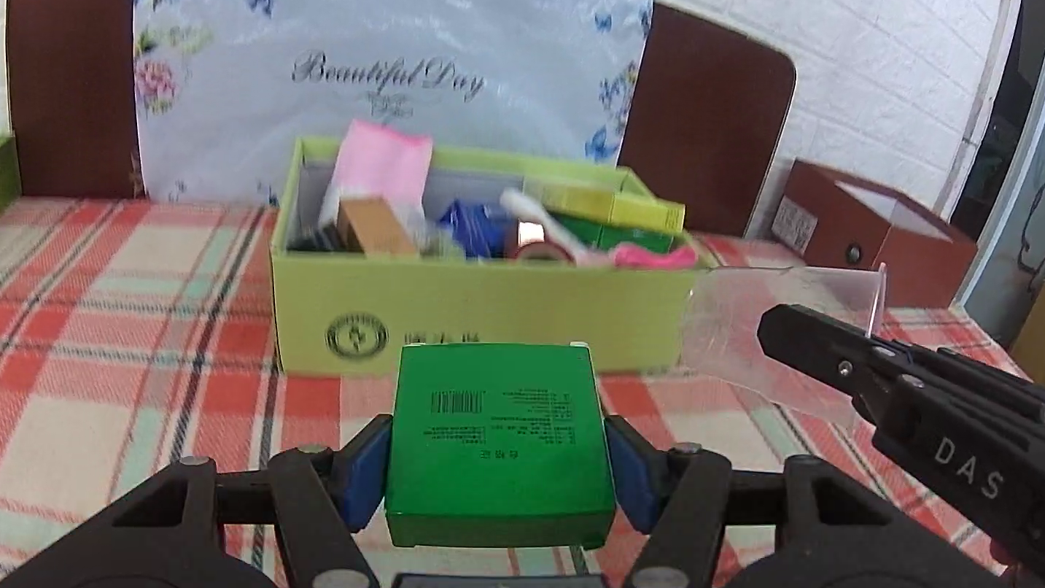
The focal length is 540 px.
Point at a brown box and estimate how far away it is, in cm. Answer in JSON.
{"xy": [367, 225], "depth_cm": 32.5}
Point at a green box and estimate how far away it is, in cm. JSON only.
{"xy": [497, 439], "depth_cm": 13.4}
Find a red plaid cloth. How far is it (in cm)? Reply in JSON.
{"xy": [96, 344], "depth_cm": 29.0}
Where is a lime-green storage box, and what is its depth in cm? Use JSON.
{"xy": [347, 311], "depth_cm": 29.5}
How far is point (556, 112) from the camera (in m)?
0.514
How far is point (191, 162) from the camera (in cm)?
45.6
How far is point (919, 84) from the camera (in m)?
0.603
